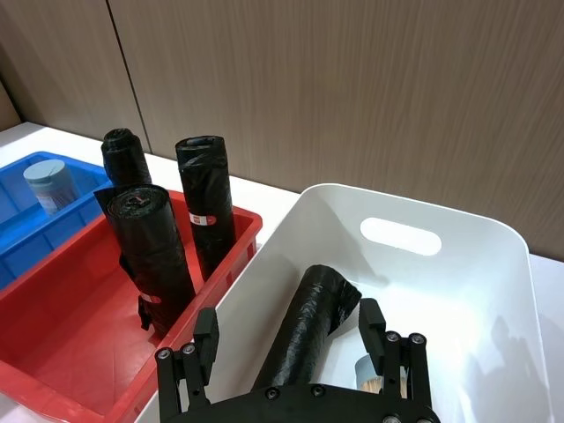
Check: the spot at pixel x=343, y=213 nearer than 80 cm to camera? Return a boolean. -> True
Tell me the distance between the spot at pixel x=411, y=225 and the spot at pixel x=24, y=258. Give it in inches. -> 16.2 in.
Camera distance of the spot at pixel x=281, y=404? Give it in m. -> 0.103 m.
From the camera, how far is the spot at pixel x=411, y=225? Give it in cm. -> 33.5 cm.
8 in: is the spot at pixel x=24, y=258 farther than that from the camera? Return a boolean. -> True
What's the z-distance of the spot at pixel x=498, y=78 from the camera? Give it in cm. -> 34.1 cm.
